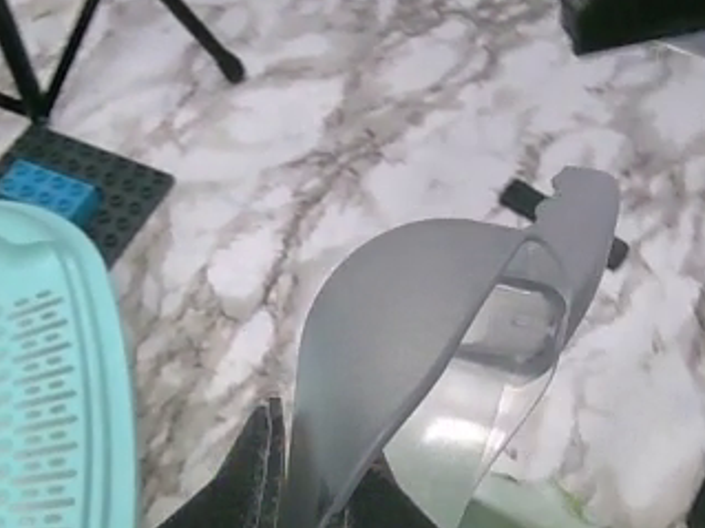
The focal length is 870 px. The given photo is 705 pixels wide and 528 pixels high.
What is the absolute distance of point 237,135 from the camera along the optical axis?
0.688 meters

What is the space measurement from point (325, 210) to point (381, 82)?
144 mm

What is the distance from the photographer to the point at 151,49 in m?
0.746

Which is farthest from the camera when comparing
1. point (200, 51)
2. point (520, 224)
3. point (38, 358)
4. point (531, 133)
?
point (200, 51)

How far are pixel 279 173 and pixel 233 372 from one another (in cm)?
17.4

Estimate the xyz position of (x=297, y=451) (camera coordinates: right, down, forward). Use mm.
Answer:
(-8, 27, 121)

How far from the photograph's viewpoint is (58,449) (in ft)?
1.370

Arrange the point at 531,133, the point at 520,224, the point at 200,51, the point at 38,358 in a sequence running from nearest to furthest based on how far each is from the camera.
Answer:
the point at 38,358 → the point at 520,224 → the point at 531,133 → the point at 200,51

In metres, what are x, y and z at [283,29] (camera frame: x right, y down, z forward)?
(-0.059, -0.201, 0.762)

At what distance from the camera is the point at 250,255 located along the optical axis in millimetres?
619

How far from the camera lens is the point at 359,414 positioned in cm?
12.7

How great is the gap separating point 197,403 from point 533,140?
336mm

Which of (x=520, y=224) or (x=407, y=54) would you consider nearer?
(x=520, y=224)

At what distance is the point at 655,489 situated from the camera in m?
0.521

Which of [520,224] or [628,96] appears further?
[628,96]

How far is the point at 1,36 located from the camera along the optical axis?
2.003ft

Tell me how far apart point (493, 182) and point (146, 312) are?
275 millimetres

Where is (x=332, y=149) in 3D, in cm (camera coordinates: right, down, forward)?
(-1.6, -8.9, 68.2)

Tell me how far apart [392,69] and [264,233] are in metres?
0.200

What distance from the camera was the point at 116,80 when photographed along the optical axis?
2.373ft

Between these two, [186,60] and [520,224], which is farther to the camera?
[186,60]

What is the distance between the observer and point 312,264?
61.6cm

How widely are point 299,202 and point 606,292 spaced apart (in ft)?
0.759
